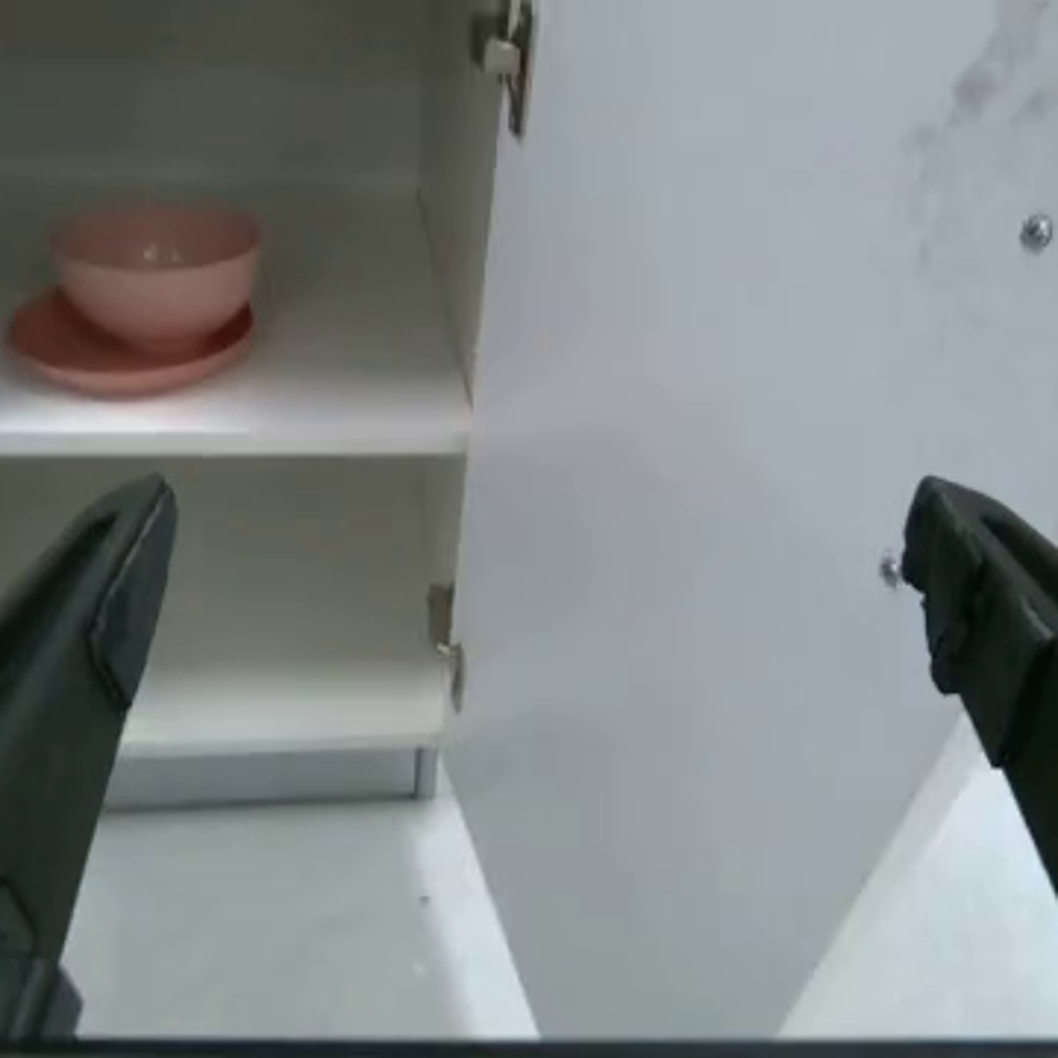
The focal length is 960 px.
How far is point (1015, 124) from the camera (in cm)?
21.3
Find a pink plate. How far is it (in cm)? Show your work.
Location: (127, 351)
Edges: (7, 334), (234, 362)
Span in pixels = sqrt((234 - 7)**2 + (362 - 334)**2) = 229 px
Real span ~ 14.9 cm
Distance from the camera = focal length * real span / span in pixels = 960 * 14.9 / 229 = 62.5 cm
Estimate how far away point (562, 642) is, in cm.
50.4
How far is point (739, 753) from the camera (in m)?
0.349
